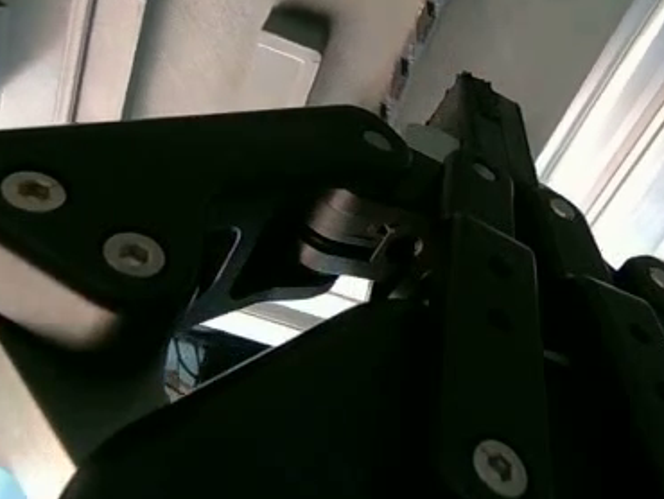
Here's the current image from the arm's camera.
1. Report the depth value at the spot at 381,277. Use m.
0.116m.
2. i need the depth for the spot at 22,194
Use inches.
3.2in.
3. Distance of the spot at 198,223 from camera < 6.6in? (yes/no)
Yes.
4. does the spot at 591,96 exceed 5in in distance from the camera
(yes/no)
Yes.
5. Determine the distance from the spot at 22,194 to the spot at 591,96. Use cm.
16.9cm.
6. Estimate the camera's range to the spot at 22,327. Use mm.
80mm.
